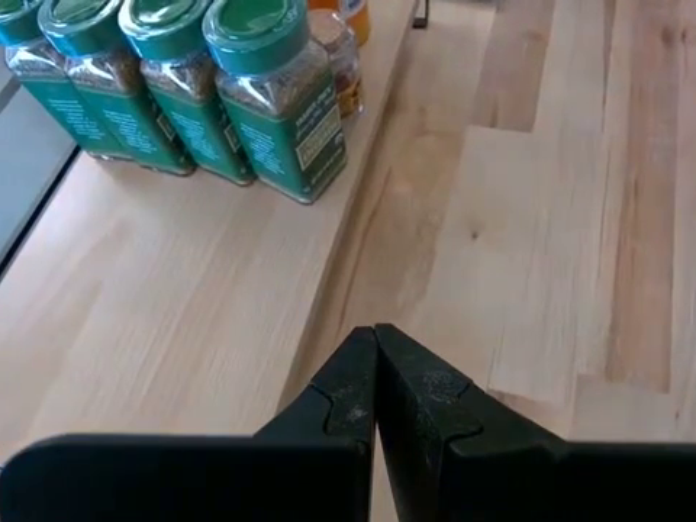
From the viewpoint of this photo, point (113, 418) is 229 millimetres away.
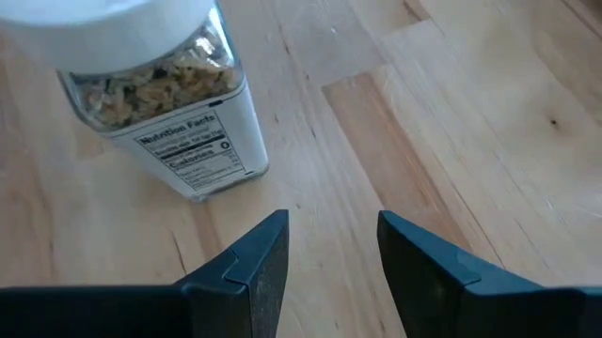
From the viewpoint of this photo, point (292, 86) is 171 millimetres away.
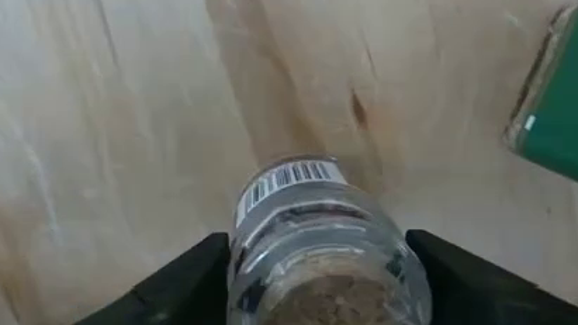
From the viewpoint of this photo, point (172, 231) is 134 millimetres away.
